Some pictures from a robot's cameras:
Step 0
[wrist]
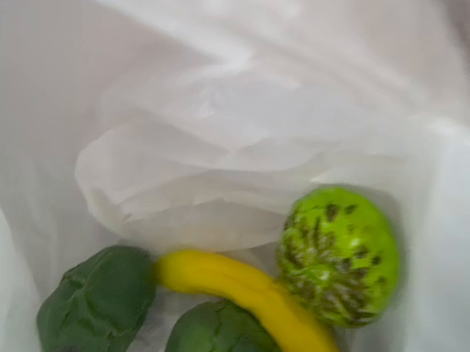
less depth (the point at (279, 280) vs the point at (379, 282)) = point at (379, 282)
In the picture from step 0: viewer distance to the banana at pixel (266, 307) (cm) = 25.1
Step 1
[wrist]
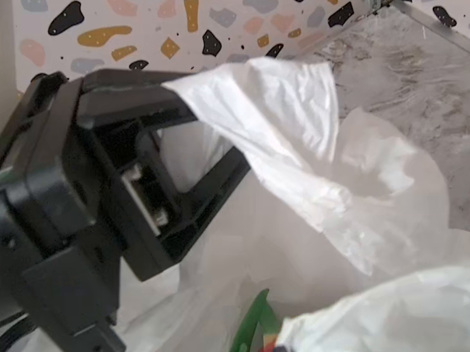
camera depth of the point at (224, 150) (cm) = 17.9
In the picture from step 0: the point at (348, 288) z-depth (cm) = 21.9
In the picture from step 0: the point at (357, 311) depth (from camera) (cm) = 22.4
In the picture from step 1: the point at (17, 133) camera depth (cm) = 14.4
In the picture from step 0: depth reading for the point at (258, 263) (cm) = 28.8
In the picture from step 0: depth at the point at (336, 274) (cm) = 21.9
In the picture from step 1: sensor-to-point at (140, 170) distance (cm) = 15.6
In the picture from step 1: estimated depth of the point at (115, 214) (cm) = 15.3
